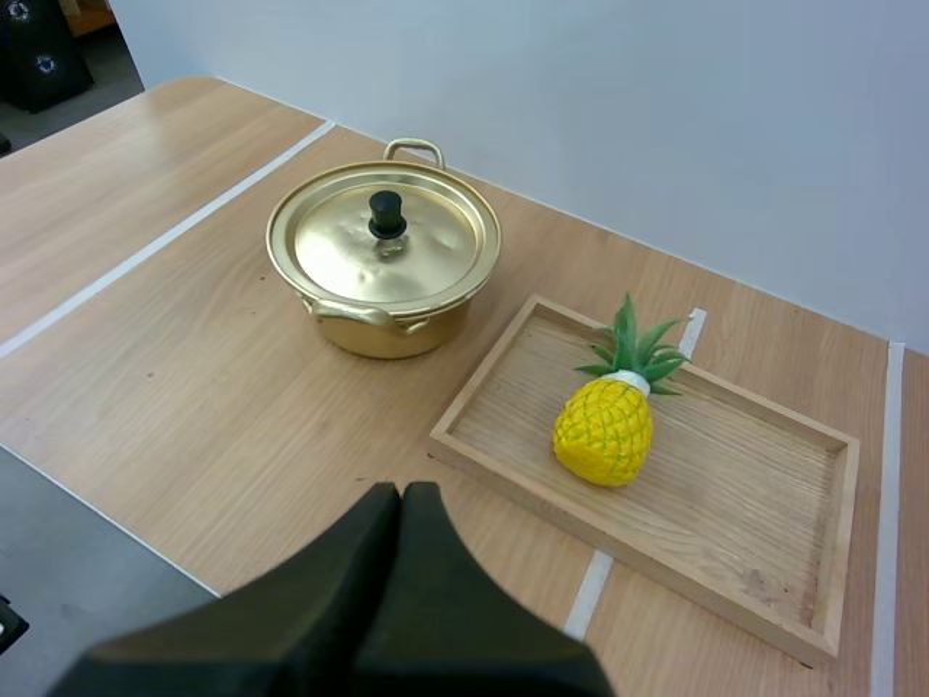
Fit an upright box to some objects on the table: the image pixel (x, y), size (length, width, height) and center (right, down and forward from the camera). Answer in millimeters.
gold metal pot: [389, 256]; [326, 165, 103]; [-43, -119, 476] mm

